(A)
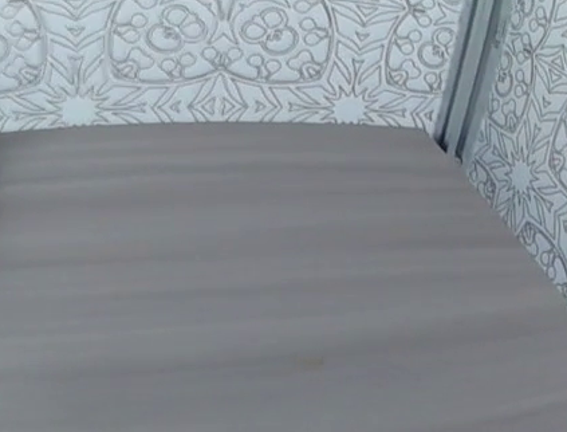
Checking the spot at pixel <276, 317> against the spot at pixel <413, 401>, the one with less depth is the spot at pixel <413, 401>.
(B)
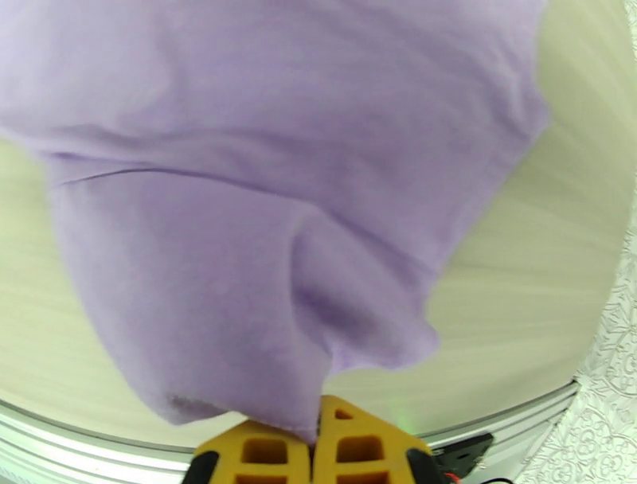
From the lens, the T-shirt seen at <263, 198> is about 139 millimeters away.
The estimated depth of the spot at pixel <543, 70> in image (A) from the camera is 429 millimeters.
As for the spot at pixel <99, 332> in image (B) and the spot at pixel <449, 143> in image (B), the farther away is the spot at pixel <449, 143> in image (B).
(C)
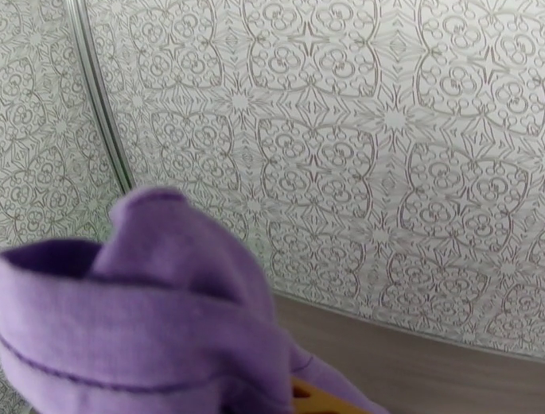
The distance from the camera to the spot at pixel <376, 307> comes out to 652 millimeters.
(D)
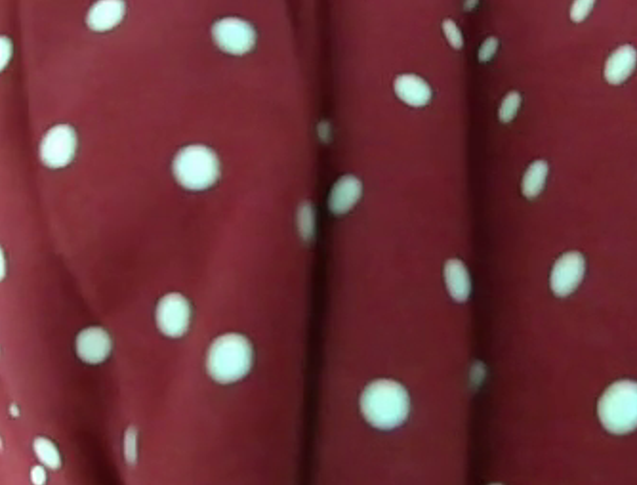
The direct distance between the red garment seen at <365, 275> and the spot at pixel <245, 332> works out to 12 millimeters.
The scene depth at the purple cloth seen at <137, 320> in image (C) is 45 millimeters.
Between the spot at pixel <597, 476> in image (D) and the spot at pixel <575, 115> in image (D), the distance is 34 millimeters.
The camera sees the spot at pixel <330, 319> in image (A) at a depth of 282 millimeters.
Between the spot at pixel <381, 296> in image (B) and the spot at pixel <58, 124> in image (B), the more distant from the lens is the spot at pixel <381, 296> in image (B).
